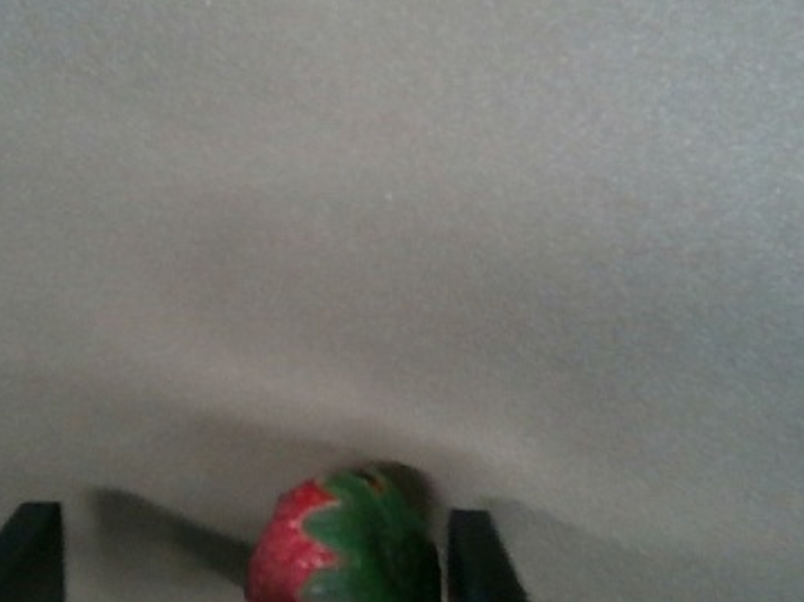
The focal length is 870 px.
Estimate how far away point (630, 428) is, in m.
0.15
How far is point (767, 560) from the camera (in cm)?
15.0
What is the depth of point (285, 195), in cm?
14.3
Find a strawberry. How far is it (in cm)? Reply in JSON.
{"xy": [341, 574], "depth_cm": 13.4}
